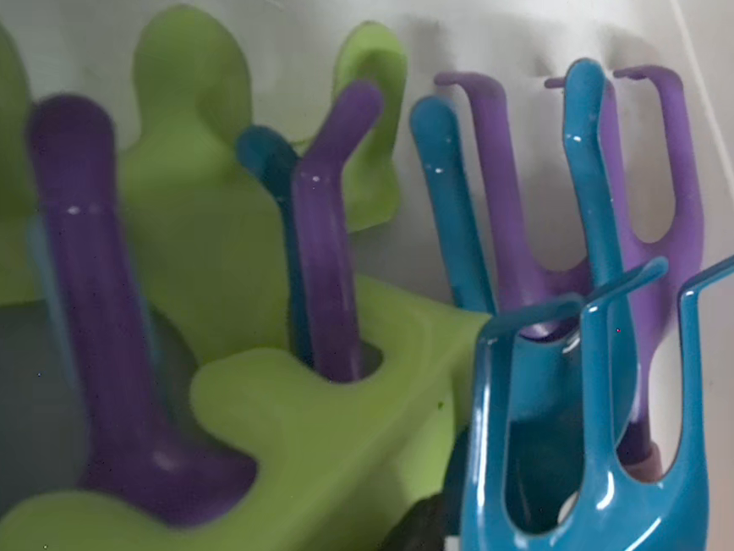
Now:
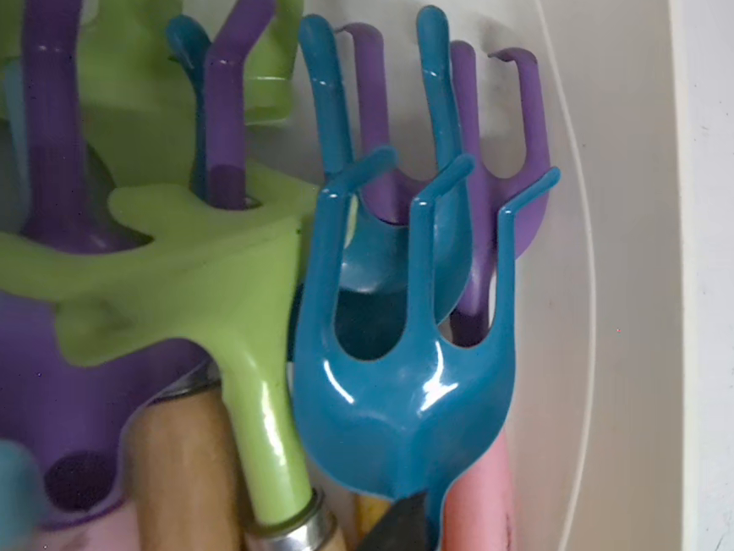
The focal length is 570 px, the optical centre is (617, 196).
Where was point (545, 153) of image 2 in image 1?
[699, 201]
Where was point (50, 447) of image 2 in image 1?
out of view
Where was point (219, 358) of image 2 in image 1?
out of view
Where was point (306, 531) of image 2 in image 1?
out of view
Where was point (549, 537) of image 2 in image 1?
out of view
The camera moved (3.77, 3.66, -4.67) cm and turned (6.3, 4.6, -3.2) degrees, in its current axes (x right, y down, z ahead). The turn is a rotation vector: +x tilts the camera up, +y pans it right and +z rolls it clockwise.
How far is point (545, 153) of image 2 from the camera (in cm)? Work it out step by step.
Match in image 1: (699, 201)
Lens distortion: small
Without the rotation = (699, 201) rotated by (-6.3, -4.6, 3.2) degrees = (651, 267)
Disparity in y = 267 − 153 = 114 px
Pixels from centre = 267 − 196 = 71 px
Depth = (focal length × move down − pixels from centre × move ahead) / disparity = (570 × 3.66 − 71 × (-4.67)) / 114 = (2086.2 − (-331.57)) / 114 = 2417.77 / 114 = 21.2 cm
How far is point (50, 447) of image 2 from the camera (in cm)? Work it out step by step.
Match in image 1: out of view, so can't triangulate
Depth ≈ 11.9 cm
